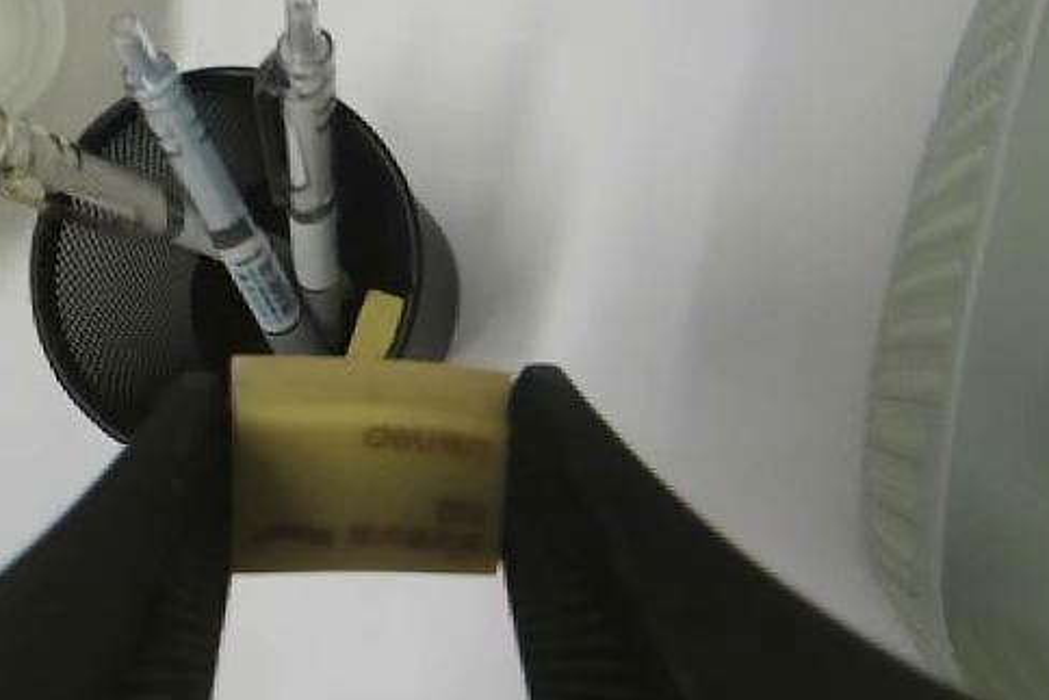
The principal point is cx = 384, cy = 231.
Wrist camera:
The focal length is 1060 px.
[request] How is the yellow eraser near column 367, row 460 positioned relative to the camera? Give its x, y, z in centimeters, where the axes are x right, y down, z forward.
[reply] (-0.2, 2.4, 11.0)
